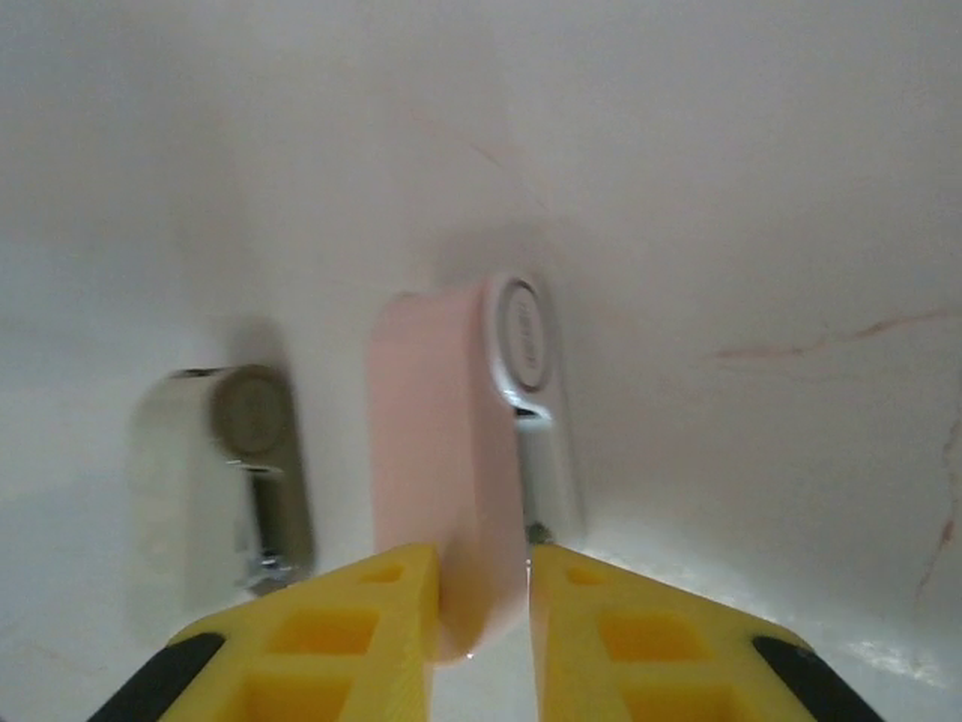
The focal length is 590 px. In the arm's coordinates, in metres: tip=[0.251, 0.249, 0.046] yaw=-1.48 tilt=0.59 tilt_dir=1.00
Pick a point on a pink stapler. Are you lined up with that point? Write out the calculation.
Pink stapler: at (469, 424)
Going straight down, the gripper lands at: (486, 572)
Gap right in the image ≈ -0.004 m
Gap up in the image ≈ 0.023 m
Image right, in the arm's axes = (cos(yaw), sin(yaw)) = (cos(-1.48), sin(-1.48)) = (0.091, -0.996)
Image up, in the arm's axes = (-sin(yaw), cos(yaw)) = (0.996, 0.091)
Move = gap right × image right + gap up × image up = -0.004 × (0.091, -0.996) + 0.023 × (0.996, 0.091) = (0.023, 0.006) m
New position = tip + move = (0.251, 0.249) + (0.023, 0.006) = (0.274, 0.255) m
Length of the move = √(0.023² + 0.006²) = 0.024 m
Lined up (within 0.02 m)? 0.024 ≥ 0.02, so no
